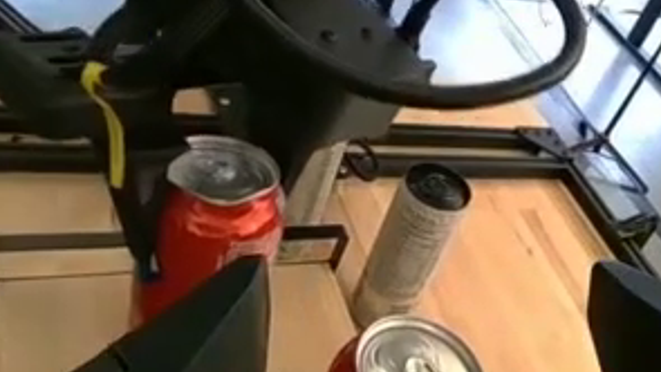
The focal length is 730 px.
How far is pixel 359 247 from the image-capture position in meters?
0.718

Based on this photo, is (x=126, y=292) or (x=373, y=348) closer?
(x=373, y=348)

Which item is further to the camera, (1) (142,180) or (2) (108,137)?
(1) (142,180)

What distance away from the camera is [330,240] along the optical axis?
46.6cm

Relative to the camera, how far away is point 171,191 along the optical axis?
308 mm

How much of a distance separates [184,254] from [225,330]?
0.236 m

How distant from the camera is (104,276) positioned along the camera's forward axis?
430mm

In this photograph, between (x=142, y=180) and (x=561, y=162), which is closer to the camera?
(x=142, y=180)

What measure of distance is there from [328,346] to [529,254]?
1.347 ft

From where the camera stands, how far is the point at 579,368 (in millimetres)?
673

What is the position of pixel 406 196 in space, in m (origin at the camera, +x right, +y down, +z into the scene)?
(0.059, 0.007, 0.555)

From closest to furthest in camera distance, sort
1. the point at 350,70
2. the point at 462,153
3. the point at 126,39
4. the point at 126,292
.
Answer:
1. the point at 350,70
2. the point at 126,39
3. the point at 126,292
4. the point at 462,153

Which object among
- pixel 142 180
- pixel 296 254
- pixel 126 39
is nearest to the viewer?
pixel 126 39

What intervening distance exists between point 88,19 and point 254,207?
2.256 meters

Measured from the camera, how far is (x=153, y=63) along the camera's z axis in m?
0.260

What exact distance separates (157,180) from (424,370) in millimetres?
134

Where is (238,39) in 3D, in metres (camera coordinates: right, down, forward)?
(-0.034, -0.055, 0.273)

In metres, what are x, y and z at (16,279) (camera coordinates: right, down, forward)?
(-0.171, 0.051, 0.412)

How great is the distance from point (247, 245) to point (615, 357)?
231mm

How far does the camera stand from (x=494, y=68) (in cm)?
297.6

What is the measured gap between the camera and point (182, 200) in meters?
0.307

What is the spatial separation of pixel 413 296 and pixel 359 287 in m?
0.055

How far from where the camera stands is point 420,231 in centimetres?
56.0
